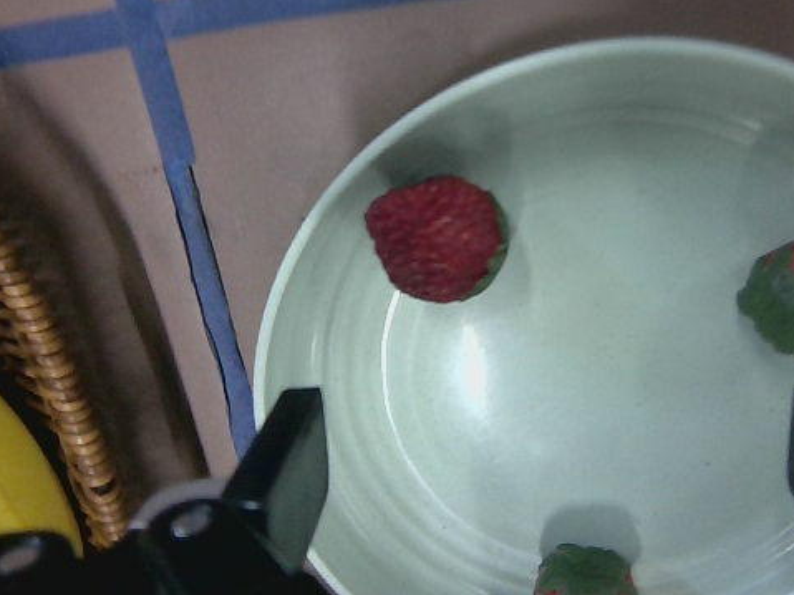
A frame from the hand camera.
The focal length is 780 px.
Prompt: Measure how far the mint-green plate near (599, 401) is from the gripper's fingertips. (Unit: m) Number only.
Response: 0.07

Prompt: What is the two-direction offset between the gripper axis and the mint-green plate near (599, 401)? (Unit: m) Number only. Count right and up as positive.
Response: [0.02, -0.03]

